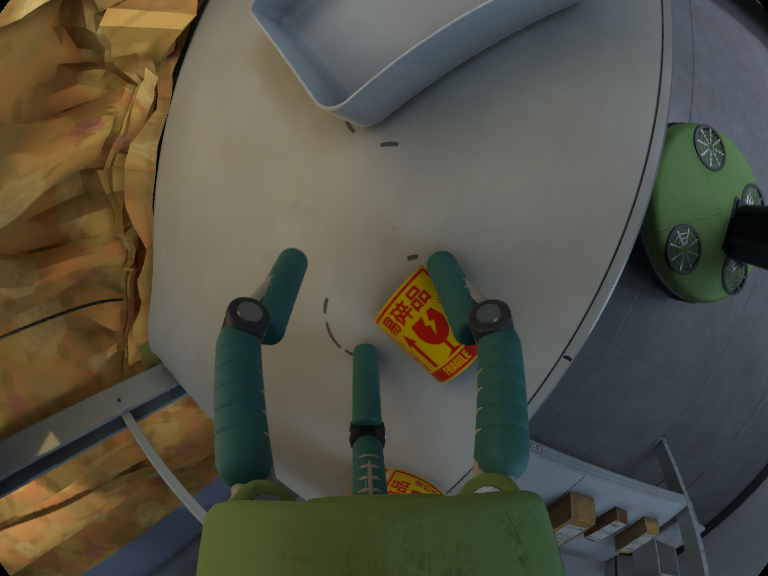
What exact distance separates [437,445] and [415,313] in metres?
0.094

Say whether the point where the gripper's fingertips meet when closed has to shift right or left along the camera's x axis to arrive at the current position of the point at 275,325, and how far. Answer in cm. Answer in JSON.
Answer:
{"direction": "left", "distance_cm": 2.6}

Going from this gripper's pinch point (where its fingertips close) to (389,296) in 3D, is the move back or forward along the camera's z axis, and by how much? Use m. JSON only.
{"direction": "forward", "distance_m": 0.020}

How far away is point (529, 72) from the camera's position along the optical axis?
0.301ft

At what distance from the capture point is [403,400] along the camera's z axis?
0.162m

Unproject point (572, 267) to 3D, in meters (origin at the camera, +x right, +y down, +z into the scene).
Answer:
(0.084, -0.009, 0.107)

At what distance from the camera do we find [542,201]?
0.107 m

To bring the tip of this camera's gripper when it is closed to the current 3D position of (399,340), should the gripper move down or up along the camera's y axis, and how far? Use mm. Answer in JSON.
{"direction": "down", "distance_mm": 18}

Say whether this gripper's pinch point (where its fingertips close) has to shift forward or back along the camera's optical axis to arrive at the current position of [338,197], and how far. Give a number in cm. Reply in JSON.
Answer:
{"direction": "forward", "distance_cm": 1.9}

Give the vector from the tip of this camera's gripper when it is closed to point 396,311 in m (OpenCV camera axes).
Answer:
(0.014, 0.002, 0.008)

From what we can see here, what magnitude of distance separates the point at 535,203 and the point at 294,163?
134 millimetres

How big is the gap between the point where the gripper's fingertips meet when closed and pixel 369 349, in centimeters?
3.3

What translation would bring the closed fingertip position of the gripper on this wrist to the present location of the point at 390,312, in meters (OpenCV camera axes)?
(0.011, 0.003, 0.010)

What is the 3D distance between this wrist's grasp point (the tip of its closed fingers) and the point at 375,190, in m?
0.059

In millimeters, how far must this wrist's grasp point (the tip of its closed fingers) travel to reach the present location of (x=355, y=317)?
34

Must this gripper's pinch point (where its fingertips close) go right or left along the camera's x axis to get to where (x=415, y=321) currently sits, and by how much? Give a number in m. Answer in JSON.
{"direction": "right", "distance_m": 0.023}

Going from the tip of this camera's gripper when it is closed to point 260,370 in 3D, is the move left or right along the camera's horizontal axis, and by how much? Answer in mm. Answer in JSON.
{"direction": "left", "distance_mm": 26}

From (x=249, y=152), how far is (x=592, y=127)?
0.671 ft

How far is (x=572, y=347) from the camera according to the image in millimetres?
114

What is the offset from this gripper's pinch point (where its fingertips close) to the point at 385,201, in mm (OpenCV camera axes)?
(9, -52, 8)
